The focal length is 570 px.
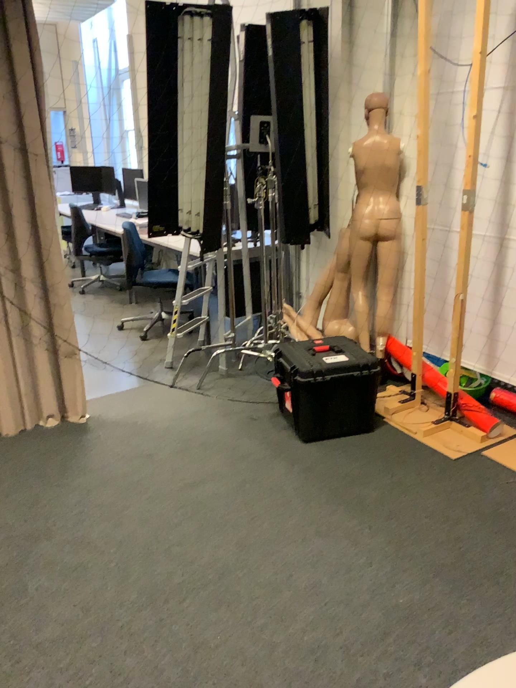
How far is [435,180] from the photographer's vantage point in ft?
10.6

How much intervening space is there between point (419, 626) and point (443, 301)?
191 cm

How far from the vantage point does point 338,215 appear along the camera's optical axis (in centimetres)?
412

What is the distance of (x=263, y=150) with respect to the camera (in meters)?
3.94

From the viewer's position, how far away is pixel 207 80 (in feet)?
10.5

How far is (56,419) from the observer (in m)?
3.28

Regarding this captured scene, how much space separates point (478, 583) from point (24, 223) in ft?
8.61

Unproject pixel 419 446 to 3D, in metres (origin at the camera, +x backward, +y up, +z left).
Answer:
(-2.92, -0.56, -0.83)

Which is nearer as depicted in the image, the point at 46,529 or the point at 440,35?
the point at 46,529

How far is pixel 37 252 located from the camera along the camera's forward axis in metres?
3.00

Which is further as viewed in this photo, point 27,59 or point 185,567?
point 27,59

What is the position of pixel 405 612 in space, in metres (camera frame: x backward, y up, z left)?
(-1.89, -0.92, -0.49)

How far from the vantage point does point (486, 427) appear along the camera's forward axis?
298cm

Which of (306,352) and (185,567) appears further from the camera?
(306,352)

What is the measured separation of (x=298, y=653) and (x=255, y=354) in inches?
101

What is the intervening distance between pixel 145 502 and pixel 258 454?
64 centimetres

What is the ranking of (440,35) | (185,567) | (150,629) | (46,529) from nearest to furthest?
(150,629) < (185,567) < (46,529) < (440,35)

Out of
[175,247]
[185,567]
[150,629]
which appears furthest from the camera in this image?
[175,247]

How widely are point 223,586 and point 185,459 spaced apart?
92 cm

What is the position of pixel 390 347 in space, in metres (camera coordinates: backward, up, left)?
(-3.56, -0.06, -0.83)

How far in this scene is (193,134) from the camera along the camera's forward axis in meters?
3.42

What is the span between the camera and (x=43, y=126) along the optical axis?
285cm

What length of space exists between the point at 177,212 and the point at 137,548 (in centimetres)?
212
